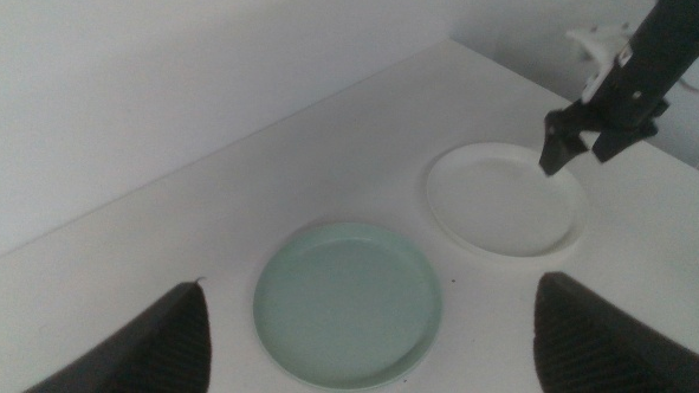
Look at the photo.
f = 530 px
1. How far are the gripper fingertips from the mint green bowl at column 348, row 304?
around 43.5 centimeters
